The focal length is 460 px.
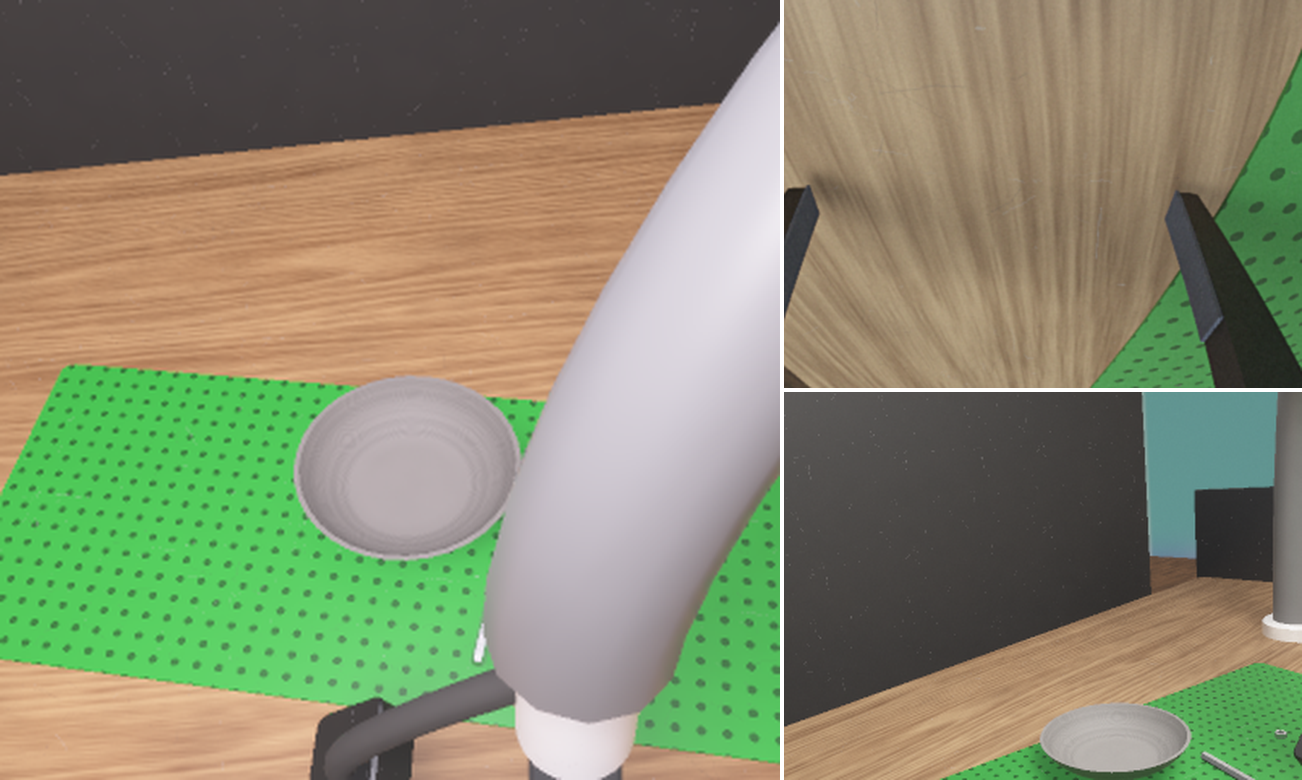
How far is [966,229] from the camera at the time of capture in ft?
0.397

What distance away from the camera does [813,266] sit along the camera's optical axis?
134 millimetres

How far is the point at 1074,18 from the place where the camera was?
7.9cm

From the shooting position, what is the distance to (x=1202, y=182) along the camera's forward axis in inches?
4.45

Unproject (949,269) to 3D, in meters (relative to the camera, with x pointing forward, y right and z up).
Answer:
(0.135, -0.028, -0.023)

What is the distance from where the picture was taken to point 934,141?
0.322 feet

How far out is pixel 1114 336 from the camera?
0.575 ft

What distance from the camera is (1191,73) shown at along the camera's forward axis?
0.292ft

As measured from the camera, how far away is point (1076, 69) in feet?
0.285

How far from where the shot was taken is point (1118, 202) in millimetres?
116
